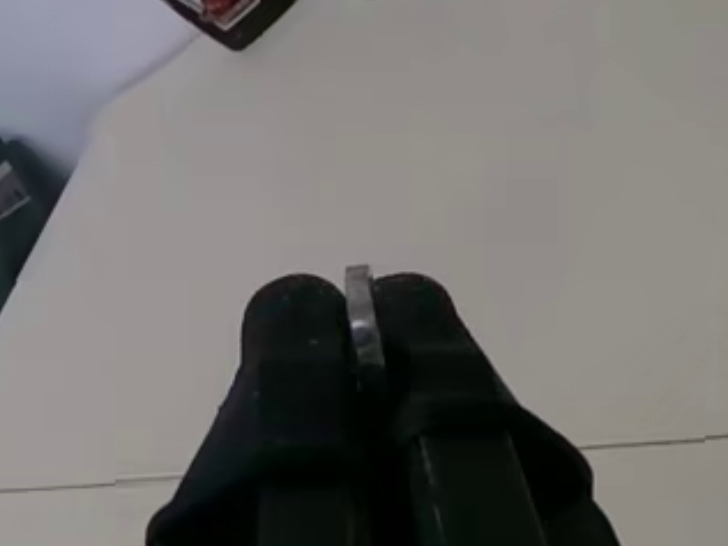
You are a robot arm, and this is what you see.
Depth estimate for the surface at (586, 480), please. (in cm) Roughly is fine. Say it as you would aloud.
Answer:
seven centimetres
How far from the camera would you say the surface at (498, 471) is (cm)? Roughly is fine. Say it as you would aloud.
Answer:
seven centimetres
How much distance separates the camera from the surface at (425, 489) (cm)? Roughly is fine. Say it as you would aloud.
Answer:
seven centimetres
Quick one: depth of the surface at (560, 533) (cm)? Roughly is fine. Say it as you would aloud.
Answer:
seven centimetres
What depth does the camera see the surface at (683, 143) at (cm)? Roughly is fine. Say it as you would aloud.
Answer:
twenty-seven centimetres
Taking depth into account, what's the distance between the surface at (498, 471) and the surface at (683, 143) (cm)? Roughly is fine. Say it as you would aloud.
Answer:
twenty-three centimetres
What's the depth to the surface at (560, 111) (cm)? Roughly is fine. Say it as you would aloud.
Answer:
thirty-two centimetres
